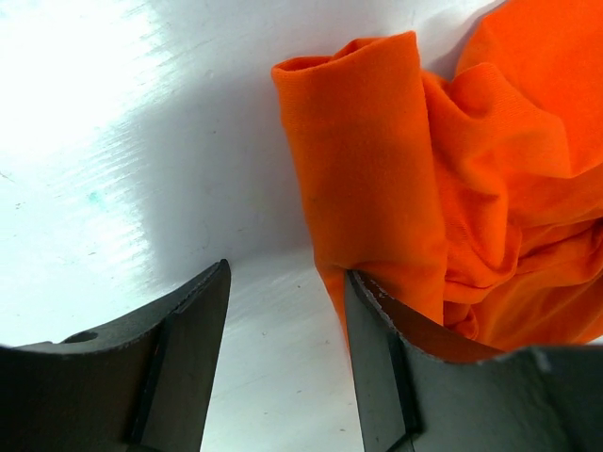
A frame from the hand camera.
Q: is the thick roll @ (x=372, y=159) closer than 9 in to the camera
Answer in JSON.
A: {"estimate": true}
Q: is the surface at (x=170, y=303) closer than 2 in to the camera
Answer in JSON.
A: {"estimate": false}
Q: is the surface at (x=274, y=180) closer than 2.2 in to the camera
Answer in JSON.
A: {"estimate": false}
